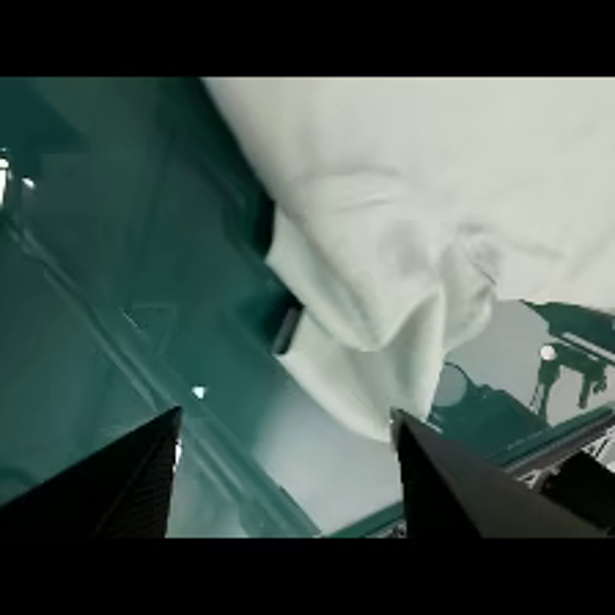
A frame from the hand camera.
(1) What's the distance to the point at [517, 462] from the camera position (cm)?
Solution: 63.1 cm
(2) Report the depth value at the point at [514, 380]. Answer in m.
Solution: 0.517 m
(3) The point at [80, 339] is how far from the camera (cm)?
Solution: 23.8 cm
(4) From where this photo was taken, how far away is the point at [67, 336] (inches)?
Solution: 9.2 in
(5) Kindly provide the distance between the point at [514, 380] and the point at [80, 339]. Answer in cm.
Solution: 37.9 cm
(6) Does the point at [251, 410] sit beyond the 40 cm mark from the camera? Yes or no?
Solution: no
